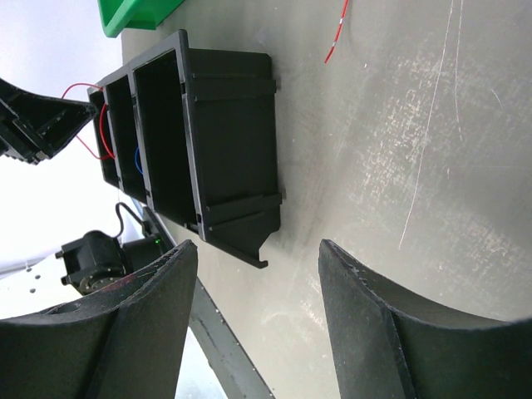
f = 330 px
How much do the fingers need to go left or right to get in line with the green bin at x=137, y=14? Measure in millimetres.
138 millimetres left
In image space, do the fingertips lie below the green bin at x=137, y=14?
yes
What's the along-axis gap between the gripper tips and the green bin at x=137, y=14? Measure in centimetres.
31.1 centimetres
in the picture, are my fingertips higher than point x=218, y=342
yes
